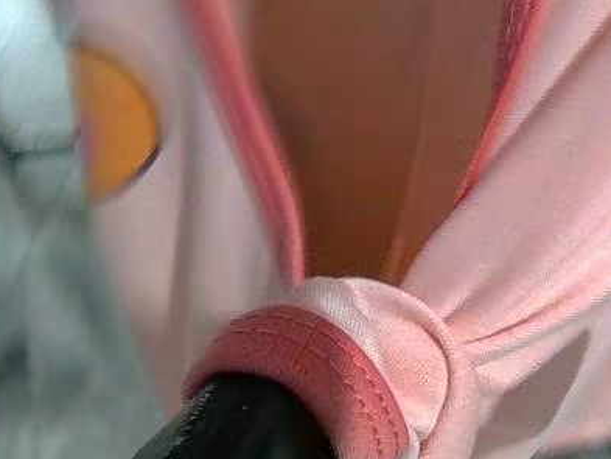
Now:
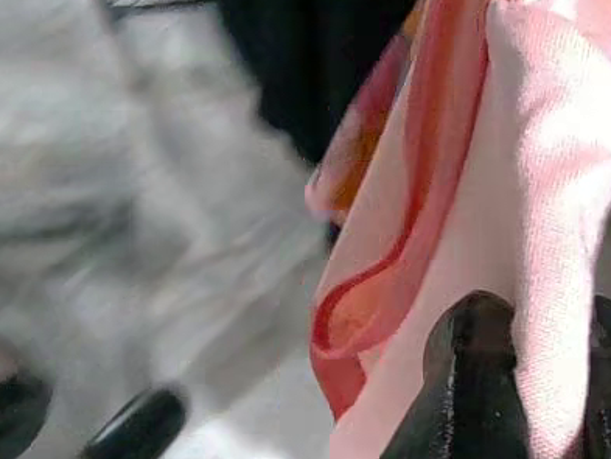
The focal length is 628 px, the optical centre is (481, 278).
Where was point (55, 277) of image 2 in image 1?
out of view
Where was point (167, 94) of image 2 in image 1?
[59, 220]
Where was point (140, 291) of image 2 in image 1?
[25, 425]
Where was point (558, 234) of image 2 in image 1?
moved
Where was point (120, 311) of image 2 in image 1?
[1, 449]
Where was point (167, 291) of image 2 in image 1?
[56, 422]
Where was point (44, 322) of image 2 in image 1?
out of view
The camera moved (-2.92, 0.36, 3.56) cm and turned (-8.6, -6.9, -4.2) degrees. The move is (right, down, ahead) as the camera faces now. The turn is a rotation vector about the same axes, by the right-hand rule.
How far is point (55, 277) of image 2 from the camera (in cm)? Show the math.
Same point in image 1: out of view, so can't triangulate
Depth by eye ≈ 78.2 cm
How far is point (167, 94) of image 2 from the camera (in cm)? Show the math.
Same point in image 1: (59, 220)
Lens distortion: small
Without the rotation = (59, 220) rotated by (8.6, 6.9, 4.2) degrees = (160, 103)
Disparity in y = 103 − 94 = 9 px, too small to triangulate
Depth by eye ≈ 87.0 cm
